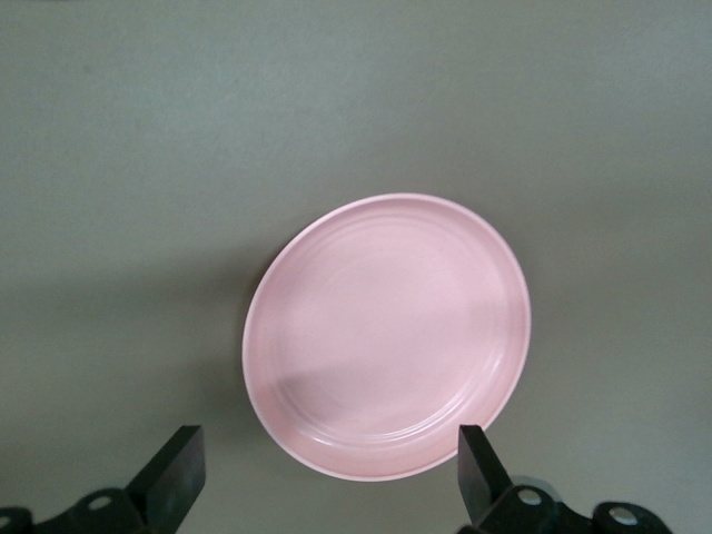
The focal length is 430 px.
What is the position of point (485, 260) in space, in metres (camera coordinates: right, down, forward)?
(0.088, -0.008, 0.300)

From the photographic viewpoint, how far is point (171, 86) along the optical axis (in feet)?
0.78

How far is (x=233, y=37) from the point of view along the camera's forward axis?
0.24 metres

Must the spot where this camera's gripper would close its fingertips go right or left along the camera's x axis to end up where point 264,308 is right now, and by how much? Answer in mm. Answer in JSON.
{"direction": "left", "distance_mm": 48}

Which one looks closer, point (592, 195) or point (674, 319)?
point (592, 195)

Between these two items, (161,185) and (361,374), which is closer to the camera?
(161,185)

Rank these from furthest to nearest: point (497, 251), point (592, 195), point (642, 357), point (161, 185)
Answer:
point (642, 357) → point (592, 195) → point (497, 251) → point (161, 185)

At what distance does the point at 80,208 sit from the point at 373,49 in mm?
193

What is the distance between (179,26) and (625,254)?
1.161 ft

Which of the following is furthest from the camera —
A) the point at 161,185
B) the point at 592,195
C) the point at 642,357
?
the point at 642,357

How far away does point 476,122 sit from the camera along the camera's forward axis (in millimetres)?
290

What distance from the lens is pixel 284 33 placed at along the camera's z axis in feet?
0.81

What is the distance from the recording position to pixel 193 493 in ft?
0.46

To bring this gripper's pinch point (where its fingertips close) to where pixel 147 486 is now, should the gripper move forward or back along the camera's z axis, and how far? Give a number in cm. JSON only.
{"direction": "back", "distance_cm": 5.0}

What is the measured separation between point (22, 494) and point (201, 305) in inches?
6.10

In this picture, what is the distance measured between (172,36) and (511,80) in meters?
0.21

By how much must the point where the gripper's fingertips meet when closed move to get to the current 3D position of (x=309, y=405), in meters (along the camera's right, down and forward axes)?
(-0.023, 0.029, 0.128)

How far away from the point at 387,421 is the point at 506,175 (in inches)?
7.71

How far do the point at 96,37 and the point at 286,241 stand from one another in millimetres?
147

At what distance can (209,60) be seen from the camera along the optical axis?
0.788 feet

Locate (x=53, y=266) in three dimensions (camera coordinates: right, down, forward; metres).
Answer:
(-0.171, -0.003, 0.239)

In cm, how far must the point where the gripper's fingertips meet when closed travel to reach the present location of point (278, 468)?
16.3

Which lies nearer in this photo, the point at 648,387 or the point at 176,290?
the point at 176,290

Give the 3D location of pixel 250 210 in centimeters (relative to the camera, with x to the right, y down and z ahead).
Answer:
(-6.6, -3.7, 26.2)

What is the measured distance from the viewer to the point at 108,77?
229 mm

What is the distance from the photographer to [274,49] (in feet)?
0.81

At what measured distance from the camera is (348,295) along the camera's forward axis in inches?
11.30
